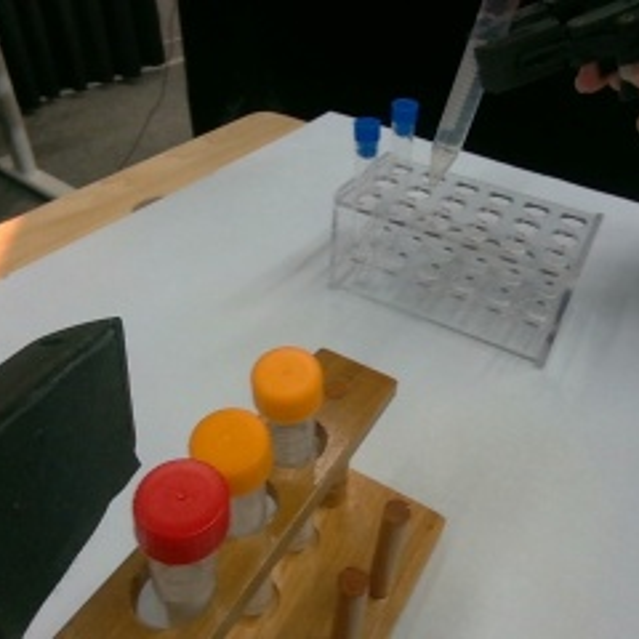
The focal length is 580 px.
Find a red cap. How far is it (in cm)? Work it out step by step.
Location: (182, 499)
Edges: (181, 459), (181, 563)
Span in the image = 563 - 459 = 104 px
True span ≈ 2.2 cm
Depth = focal length * true span / span in the image = 580 * 2.2 / 104 = 12.3 cm
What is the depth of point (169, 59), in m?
2.611
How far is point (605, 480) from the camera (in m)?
0.298
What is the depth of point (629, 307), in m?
0.414
